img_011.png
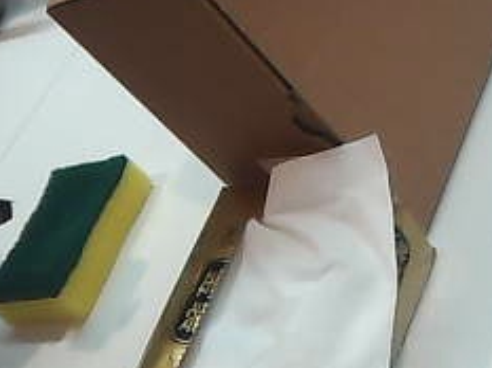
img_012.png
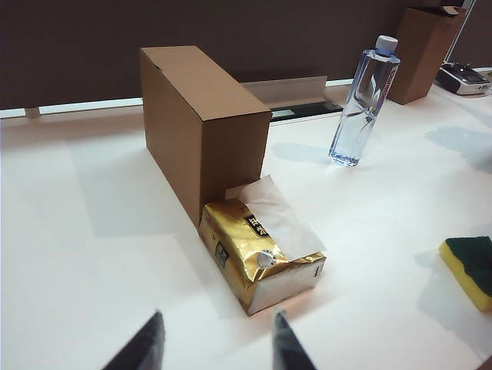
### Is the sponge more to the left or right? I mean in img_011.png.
left

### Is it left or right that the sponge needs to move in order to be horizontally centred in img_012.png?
left

